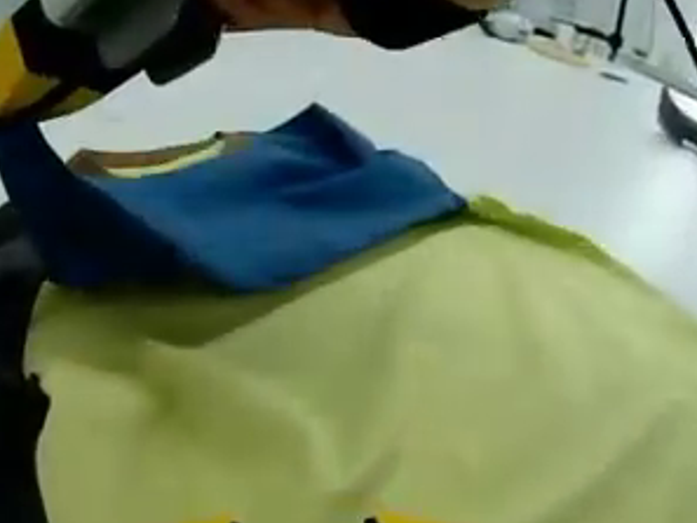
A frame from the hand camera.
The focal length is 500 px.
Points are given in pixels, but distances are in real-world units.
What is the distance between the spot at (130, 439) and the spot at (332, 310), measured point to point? 11.2 centimeters.
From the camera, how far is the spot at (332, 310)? 23.6 centimeters.
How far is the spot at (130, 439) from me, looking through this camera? 15.8 centimeters.
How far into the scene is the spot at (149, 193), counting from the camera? 27.5 centimeters.
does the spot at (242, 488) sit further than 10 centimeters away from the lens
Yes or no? Yes.
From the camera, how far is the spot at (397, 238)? 29.9 centimeters.
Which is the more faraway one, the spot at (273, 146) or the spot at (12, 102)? The spot at (273, 146).
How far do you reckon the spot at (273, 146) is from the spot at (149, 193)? 12.4 centimeters.
